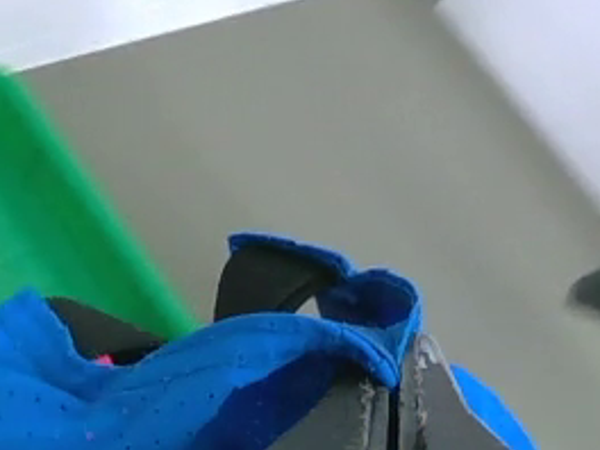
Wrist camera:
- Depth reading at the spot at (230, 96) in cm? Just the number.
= 72.8
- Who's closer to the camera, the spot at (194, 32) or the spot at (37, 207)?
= spot at (37, 207)
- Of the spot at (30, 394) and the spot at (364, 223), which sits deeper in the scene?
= spot at (364, 223)
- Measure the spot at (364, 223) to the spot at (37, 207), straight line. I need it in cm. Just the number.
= 24.9
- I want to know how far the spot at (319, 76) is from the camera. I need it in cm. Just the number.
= 78.0
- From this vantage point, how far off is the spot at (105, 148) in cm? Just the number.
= 65.8
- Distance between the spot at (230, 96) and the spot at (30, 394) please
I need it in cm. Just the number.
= 59.6
